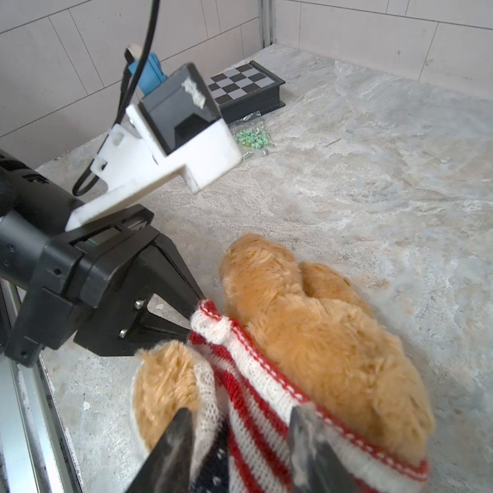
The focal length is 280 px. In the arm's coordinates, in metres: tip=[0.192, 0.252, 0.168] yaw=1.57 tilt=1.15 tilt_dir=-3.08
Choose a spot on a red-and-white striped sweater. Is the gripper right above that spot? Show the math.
Red-and-white striped sweater: at (252, 397)
Where the gripper would land: (262, 469)
Error right in the picture ≈ 0.005 m (measured in the arm's xy plane; from this camera angle, the point appears left of the landing spot)
Error up in the picture ≈ 0.017 m
Picture right, in the arm's axes = (cos(yaw), sin(yaw)) = (cos(1.57), sin(1.57)) = (0.001, 1.000)
Picture up, in the arm's axes = (-sin(yaw), cos(yaw)) = (-1.000, 0.001)
Move = error right × picture right + error up × picture up = 0.005 × (0.001, 1.000) + 0.017 × (-1.000, 0.001) = (-0.017, 0.005) m
Goal = tip + move = (0.192, 0.252) + (-0.017, 0.005) = (0.175, 0.257) m
Length of the move = √((-0.017)² + 0.005²) = 0.018 m
Lined up (within 0.02 m)? 0.018 < 0.02, so yes
